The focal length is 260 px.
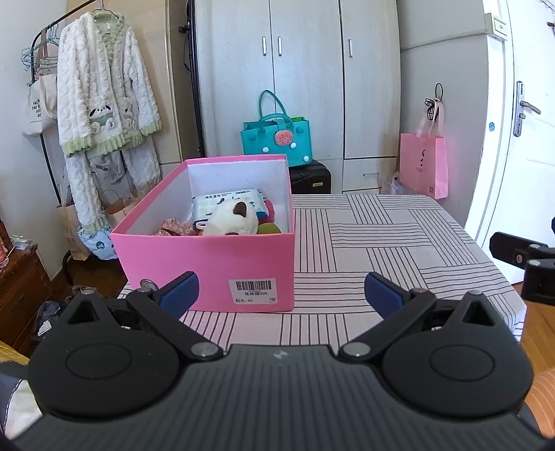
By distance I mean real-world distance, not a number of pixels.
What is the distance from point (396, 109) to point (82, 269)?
2120mm

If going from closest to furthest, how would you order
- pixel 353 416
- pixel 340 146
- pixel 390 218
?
pixel 353 416 → pixel 390 218 → pixel 340 146

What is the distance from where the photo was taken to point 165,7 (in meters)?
0.91

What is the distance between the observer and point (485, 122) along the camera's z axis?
2.123ft

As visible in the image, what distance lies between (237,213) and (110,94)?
92.9cm

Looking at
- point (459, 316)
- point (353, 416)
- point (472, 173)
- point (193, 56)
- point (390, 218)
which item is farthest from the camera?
point (193, 56)

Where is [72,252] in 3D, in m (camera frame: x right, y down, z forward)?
(-1.196, 0.219, 1.130)

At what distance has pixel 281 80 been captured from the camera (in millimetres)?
1108

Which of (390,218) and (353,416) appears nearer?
(353,416)

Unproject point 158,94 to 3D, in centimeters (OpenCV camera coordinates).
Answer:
(-62.4, -61.7, 113.1)

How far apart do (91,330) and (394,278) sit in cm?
35.0

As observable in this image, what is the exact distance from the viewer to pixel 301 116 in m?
1.20

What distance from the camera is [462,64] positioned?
2.251 ft

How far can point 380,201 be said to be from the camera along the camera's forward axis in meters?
0.55

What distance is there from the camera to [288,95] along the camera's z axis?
3.761 feet

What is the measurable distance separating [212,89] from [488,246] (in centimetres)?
144.9

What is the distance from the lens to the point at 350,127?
1253 millimetres

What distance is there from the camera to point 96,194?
0.87 metres

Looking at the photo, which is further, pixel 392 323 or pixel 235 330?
pixel 235 330

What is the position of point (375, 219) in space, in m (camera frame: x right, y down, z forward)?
(0.184, 0.010, 0.473)

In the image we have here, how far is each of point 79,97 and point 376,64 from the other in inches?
53.08

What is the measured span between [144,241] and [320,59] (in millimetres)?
1190

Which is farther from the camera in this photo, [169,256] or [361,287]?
[361,287]
